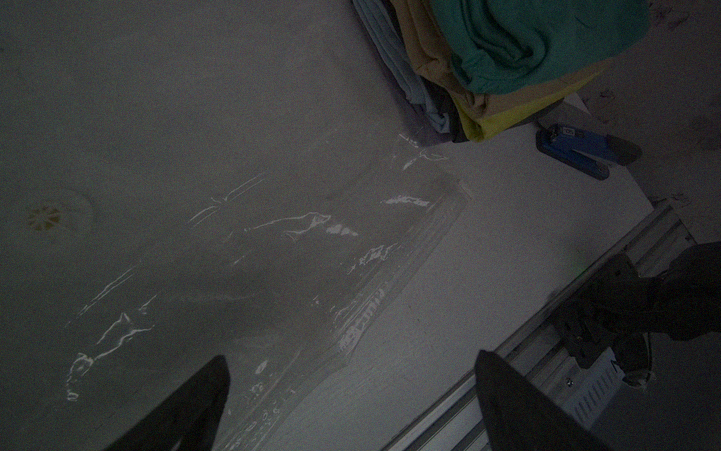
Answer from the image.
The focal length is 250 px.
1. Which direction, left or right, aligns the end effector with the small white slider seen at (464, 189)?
Right
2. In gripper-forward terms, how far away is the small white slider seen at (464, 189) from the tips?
0.274 meters
